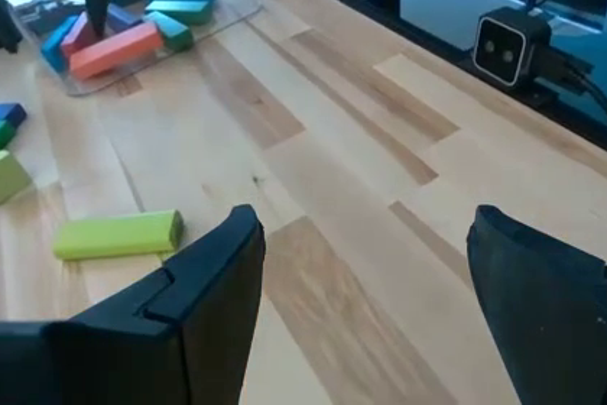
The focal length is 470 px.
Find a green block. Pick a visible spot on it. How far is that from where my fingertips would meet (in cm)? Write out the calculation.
Where the fingertips would meet: at (364, 231), depth ≈ 11.0 cm
Green block: at (177, 33), depth ≈ 47.1 cm
Forward = object depth - fingertip depth = 47.1 - 11.0 = 36.1 cm
Right of the fingertips ≈ -15.5 cm
Down from the fingertips ≈ -13.6 cm
Total distance = √(forward² + right² + down²) = √(36.1² + (-15.5)² + (-13.6)²) = 41.6 cm
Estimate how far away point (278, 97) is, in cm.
39.4
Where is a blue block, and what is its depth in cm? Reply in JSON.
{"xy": [9, 113], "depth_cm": 39.9}
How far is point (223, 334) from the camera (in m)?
0.075
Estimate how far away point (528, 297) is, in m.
0.078
